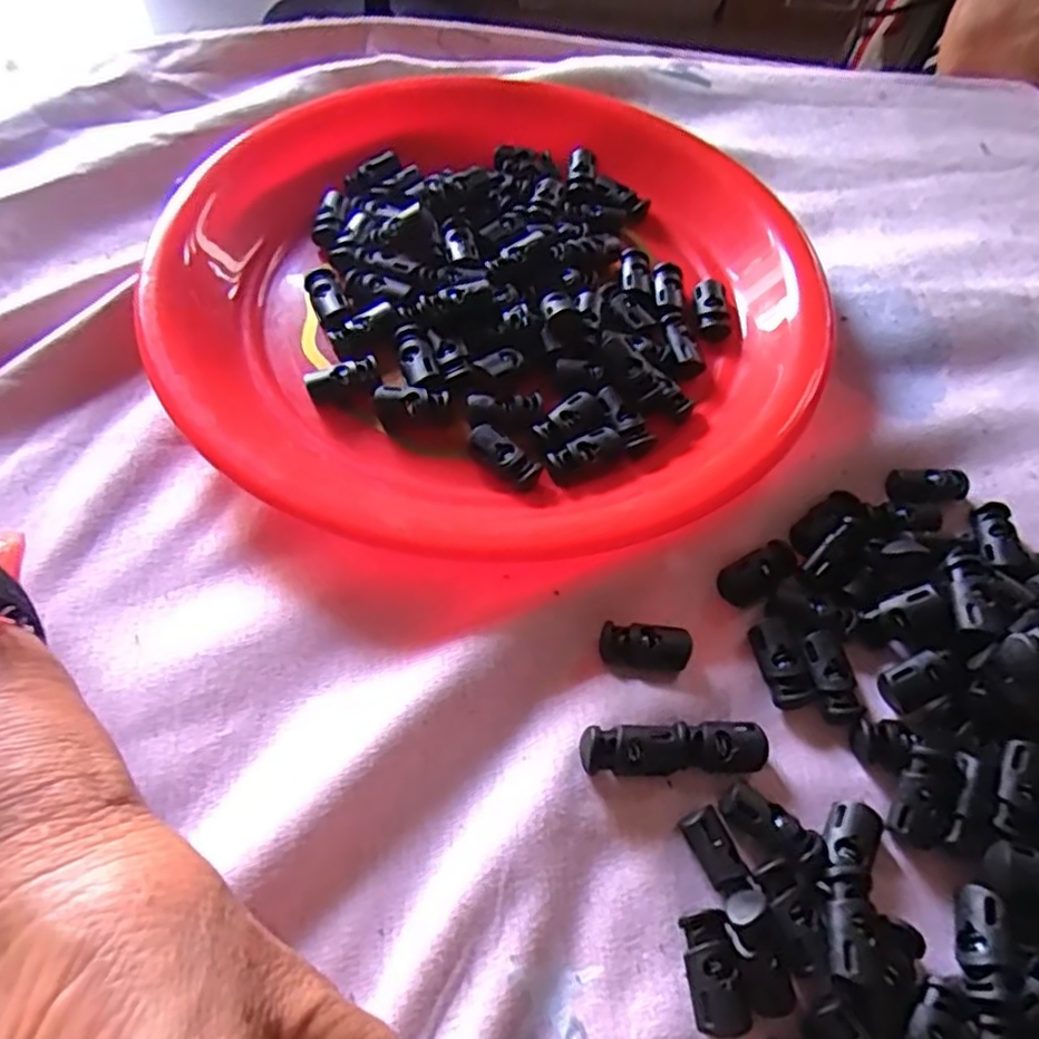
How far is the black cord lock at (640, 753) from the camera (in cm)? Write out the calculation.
Edge pixels: (579, 751), (688, 750)
Real size ~ 3.1 cm
Size in pixels = sqrt((688 - 579)**2 + (751 - 750)**2) = 109 px
Focal length ~ 740 px
Distance = focal length * real size / size in pixels = 740 * 3.1 / 109 = 21.0 cm
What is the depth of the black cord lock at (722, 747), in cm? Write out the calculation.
Edge pixels: (686, 747), (769, 747)
Real size ~ 2.4 cm
Size in pixels = 769 - 686 = 83 px
Distance = focal length * real size / size in pixels = 740 * 2.4 / 83 = 21.4 cm
